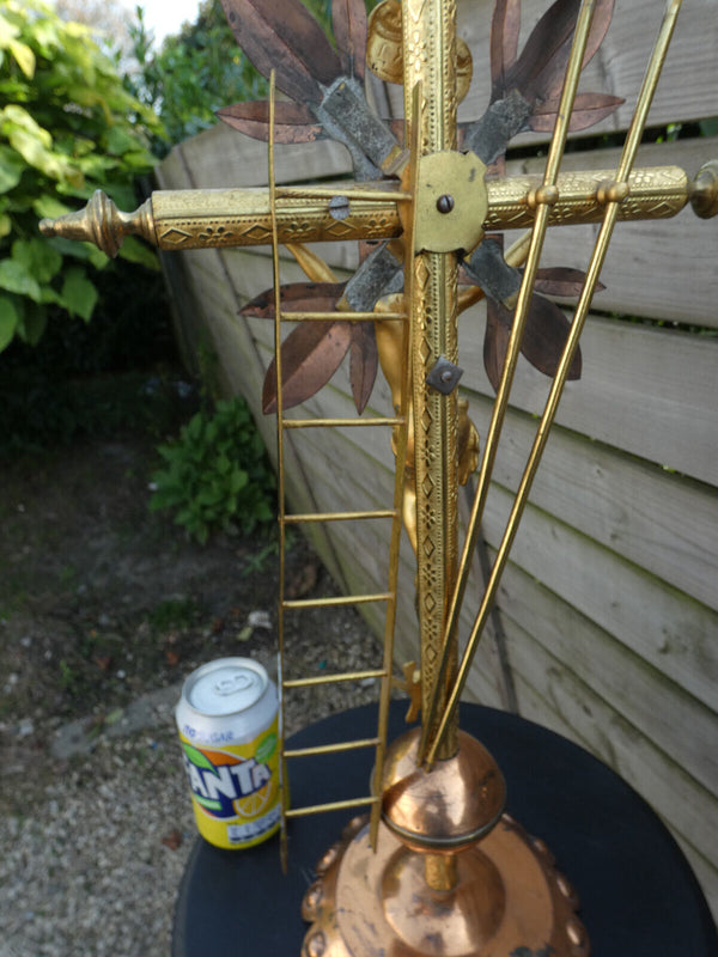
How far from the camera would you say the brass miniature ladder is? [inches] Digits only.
19.5
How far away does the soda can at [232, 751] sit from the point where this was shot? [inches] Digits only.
27.3
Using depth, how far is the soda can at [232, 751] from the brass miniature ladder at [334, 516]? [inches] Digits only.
10.6
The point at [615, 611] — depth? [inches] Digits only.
33.4
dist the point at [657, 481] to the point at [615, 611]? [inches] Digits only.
6.2
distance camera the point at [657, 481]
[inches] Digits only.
28.9
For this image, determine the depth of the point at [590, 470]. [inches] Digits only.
32.1
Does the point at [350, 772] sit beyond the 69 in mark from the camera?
no
